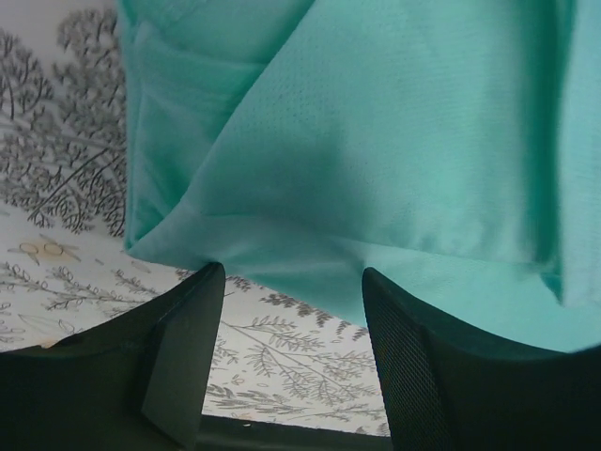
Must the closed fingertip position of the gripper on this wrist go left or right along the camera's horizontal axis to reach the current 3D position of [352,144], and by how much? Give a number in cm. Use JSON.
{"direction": "right", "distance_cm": 1.9}

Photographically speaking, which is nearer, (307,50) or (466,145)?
(307,50)

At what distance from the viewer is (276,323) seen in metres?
0.19

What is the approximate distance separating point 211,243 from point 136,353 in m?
0.06

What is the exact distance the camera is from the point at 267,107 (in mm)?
101

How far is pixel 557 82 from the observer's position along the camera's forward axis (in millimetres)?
106

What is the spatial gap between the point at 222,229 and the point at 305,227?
0.03m

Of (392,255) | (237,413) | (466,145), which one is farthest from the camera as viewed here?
(237,413)

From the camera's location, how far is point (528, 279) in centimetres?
16.2

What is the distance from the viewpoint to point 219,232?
0.12 meters

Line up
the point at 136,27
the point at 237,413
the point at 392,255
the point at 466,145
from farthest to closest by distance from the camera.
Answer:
the point at 237,413 > the point at 392,255 > the point at 466,145 > the point at 136,27

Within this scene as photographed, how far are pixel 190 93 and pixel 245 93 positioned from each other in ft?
0.05

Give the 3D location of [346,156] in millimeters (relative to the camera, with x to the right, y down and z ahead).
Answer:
(16, -22, 113)

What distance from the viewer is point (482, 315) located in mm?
180

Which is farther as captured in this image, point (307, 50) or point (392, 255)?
point (392, 255)

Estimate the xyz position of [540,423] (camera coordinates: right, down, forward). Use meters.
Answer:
(0.031, 0.024, 0.046)

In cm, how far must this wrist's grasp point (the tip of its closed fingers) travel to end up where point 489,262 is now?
8.4

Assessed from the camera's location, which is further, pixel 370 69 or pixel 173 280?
pixel 173 280

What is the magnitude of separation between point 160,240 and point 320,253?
5.7 cm

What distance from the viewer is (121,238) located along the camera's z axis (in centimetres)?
14.1

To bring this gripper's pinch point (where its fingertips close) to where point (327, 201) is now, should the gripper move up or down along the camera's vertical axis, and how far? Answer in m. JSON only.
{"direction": "up", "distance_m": 0.027}

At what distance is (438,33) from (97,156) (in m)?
0.11

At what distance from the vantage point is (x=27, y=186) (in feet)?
0.40

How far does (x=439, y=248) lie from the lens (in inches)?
5.68

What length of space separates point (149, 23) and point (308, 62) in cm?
4.0

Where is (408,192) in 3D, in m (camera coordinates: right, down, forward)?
(0.039, -0.013, 0.125)

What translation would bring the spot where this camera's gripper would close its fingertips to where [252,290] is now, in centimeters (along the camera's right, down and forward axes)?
(-1.7, 1.0, 1.9)
